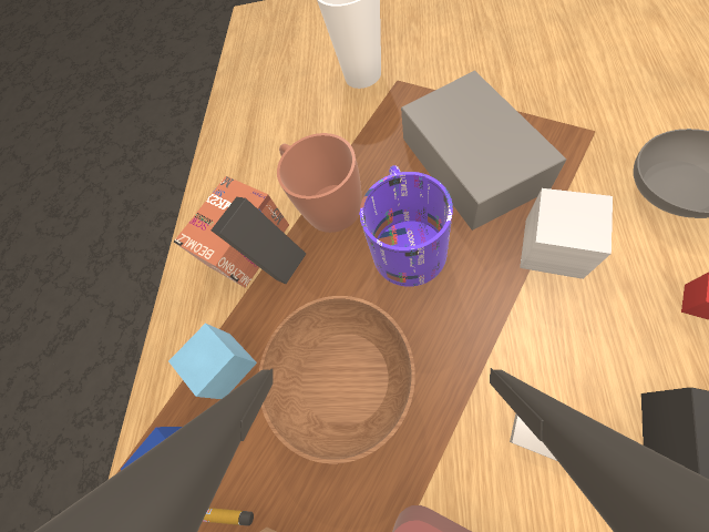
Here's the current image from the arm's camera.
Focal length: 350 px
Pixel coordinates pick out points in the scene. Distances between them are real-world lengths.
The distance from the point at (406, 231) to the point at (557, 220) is 14 centimeters.
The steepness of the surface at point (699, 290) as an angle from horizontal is 90 deg.
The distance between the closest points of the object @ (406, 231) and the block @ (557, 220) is 7 centimeters.
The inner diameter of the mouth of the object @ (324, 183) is 7 centimeters.
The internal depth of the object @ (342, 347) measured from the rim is 4 centimeters.
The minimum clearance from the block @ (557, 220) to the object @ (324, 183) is 17 centimeters.
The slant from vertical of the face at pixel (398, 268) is 0 deg.
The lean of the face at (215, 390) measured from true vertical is 0 deg.
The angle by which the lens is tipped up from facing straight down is 26 deg.
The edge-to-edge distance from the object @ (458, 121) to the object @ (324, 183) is 8 centimeters.
